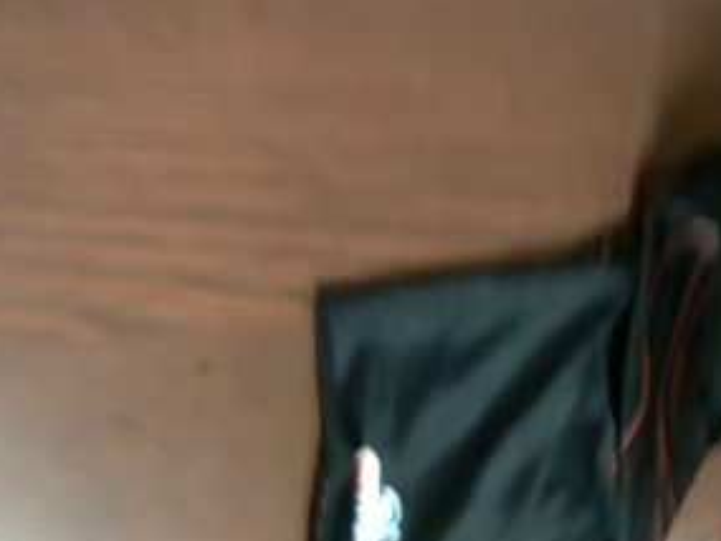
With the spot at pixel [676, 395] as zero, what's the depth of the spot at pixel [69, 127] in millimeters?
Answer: -177 millimetres
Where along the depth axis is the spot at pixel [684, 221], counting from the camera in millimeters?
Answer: 485 millimetres
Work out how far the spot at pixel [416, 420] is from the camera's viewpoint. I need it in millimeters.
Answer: 401 millimetres
